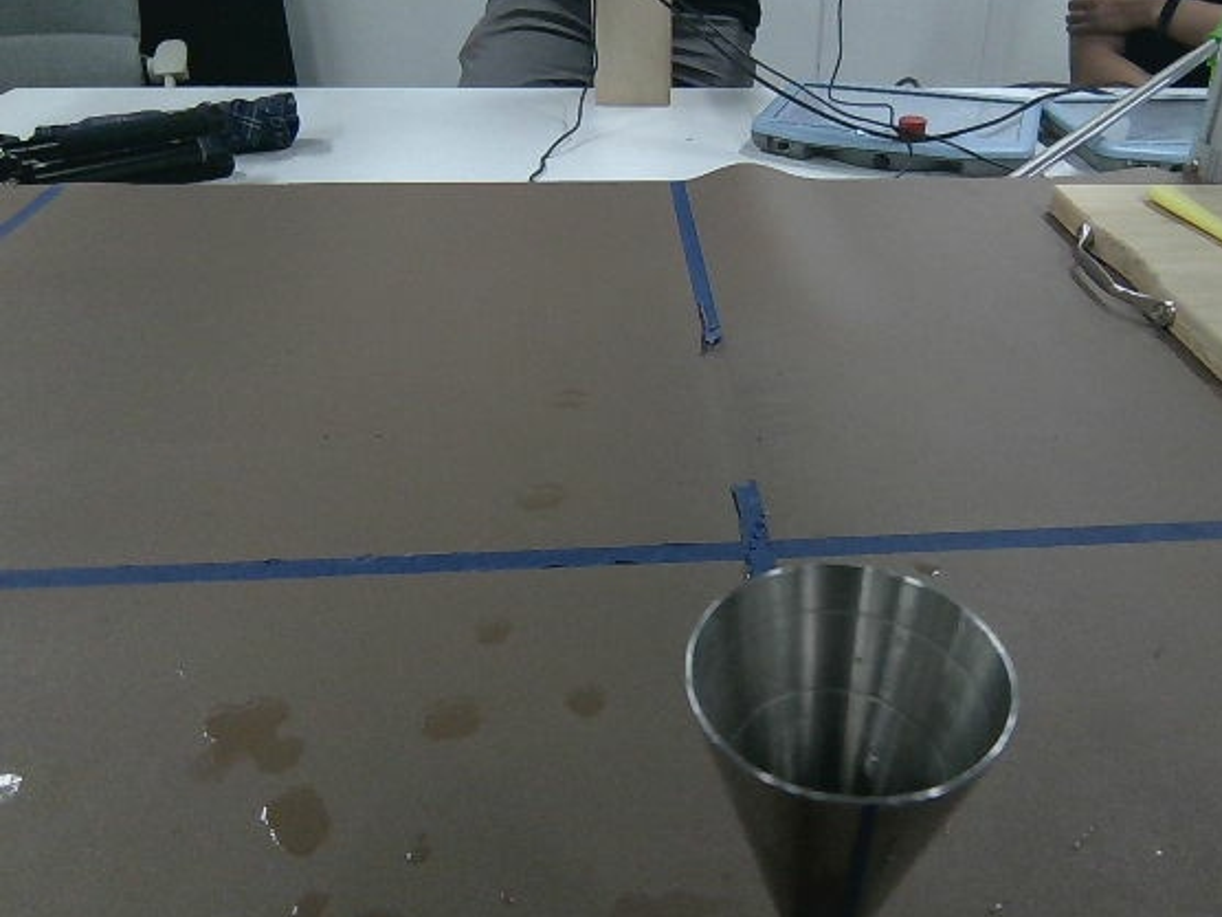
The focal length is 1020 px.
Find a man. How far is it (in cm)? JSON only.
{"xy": [530, 38], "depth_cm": 140.3}
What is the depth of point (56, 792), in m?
0.265
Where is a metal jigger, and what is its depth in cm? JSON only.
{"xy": [851, 698], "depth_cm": 17.2}
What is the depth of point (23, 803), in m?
0.262
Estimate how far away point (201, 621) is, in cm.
32.2
